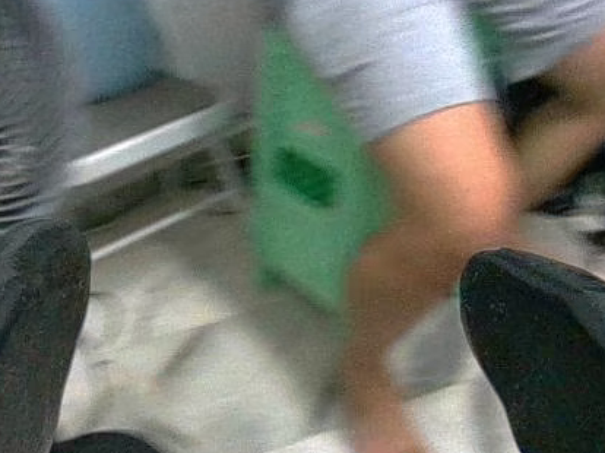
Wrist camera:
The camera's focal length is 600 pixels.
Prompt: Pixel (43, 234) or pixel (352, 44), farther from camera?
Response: pixel (352, 44)

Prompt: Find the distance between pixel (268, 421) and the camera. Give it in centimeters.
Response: 97.6

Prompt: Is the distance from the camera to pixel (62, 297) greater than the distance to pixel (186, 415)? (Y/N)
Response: N

